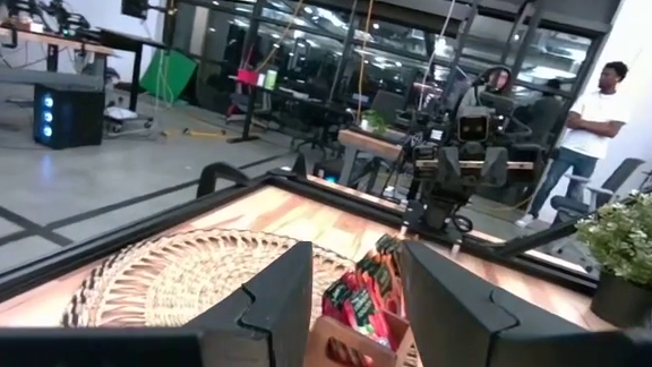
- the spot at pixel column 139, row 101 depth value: 4.62 metres.
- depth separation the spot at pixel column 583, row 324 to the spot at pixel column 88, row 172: 2.12 metres.
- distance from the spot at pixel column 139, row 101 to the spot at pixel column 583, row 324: 5.06 metres.
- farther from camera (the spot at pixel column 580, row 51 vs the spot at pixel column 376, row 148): The spot at pixel column 580, row 51.
